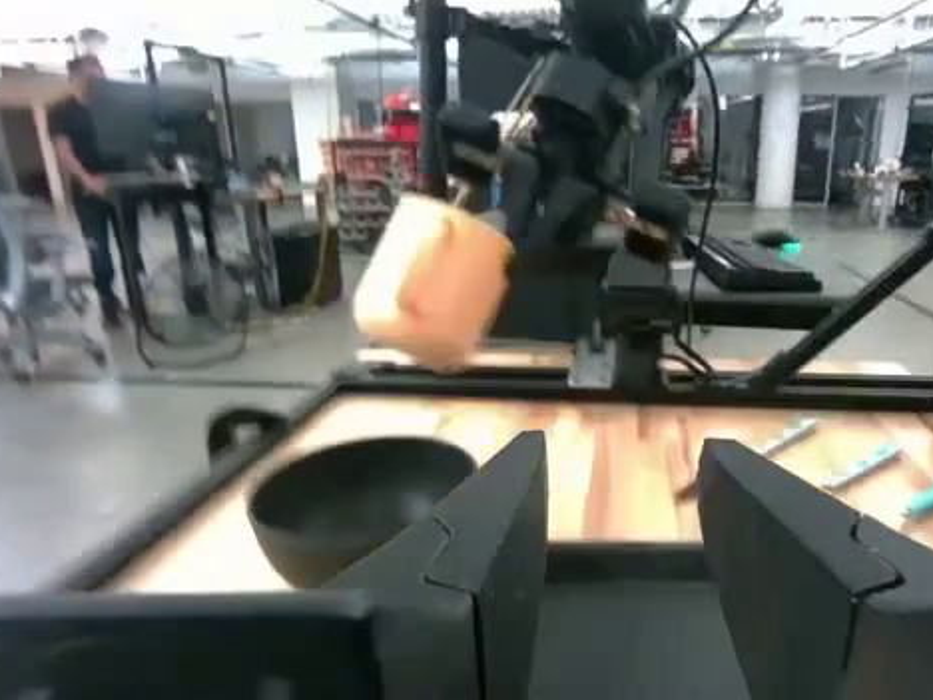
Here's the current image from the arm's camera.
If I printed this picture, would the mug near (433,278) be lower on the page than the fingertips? no
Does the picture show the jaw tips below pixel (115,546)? no
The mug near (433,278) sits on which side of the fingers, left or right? left
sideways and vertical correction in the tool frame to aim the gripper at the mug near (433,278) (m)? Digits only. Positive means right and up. [-0.092, -0.040]
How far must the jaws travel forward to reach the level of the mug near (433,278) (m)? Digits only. 0.291
